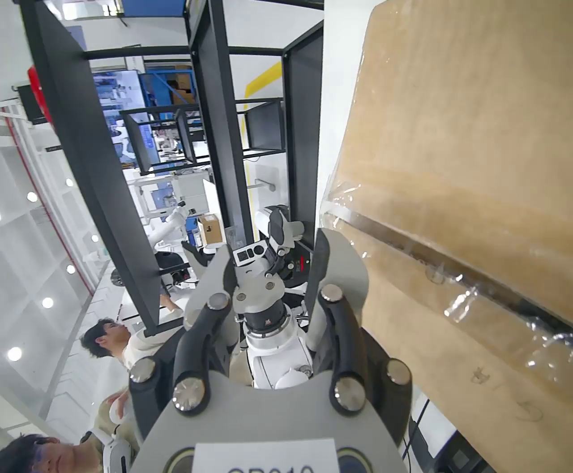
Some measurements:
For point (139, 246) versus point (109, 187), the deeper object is point (139, 246).
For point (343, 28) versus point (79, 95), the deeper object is point (79, 95).
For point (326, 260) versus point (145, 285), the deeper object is point (145, 285).
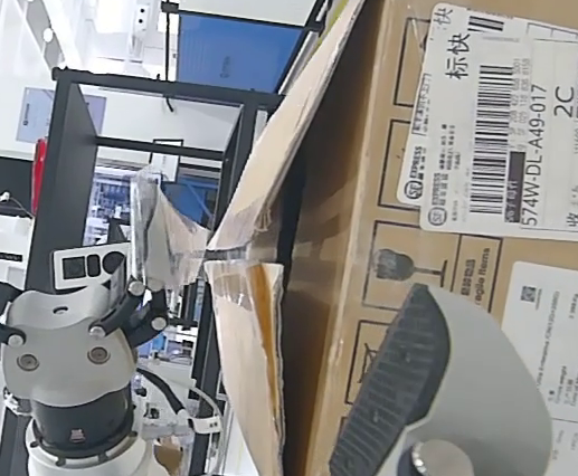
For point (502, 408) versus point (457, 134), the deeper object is point (457, 134).
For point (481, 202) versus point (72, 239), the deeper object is point (72, 239).
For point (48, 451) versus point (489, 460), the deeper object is point (48, 451).
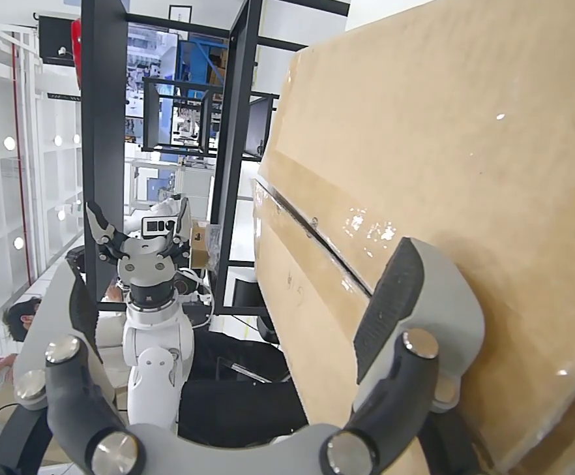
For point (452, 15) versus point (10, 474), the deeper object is point (452, 15).
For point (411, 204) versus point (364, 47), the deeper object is point (364, 47).
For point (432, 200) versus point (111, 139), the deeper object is point (111, 139).
